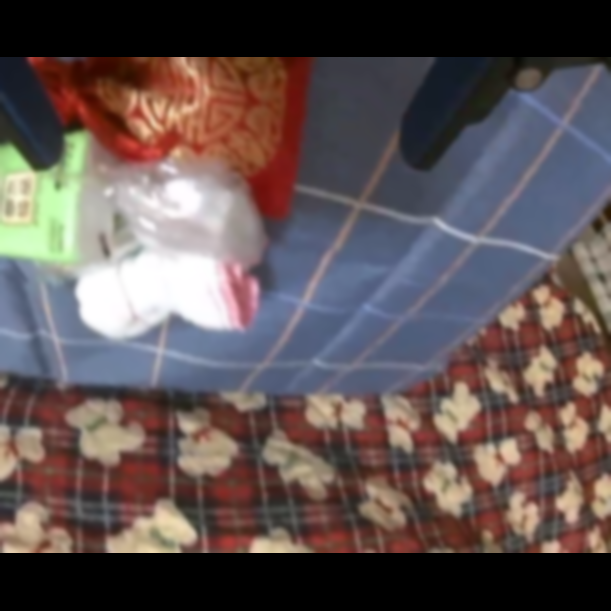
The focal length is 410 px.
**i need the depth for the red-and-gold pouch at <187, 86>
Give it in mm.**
109 millimeters.

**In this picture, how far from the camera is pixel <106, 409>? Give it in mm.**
344 millimeters.

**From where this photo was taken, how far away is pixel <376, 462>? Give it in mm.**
423 millimeters.

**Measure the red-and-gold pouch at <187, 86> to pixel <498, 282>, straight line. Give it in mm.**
268 millimeters.

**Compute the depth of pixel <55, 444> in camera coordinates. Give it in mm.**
303 millimeters.

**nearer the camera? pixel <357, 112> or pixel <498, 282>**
Pixel <357, 112>.

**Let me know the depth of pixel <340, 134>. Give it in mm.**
171 millimeters.

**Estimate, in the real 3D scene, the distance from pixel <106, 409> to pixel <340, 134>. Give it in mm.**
322 millimeters.

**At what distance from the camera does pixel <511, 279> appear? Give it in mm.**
293 millimeters.

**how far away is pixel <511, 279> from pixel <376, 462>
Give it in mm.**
245 millimeters.

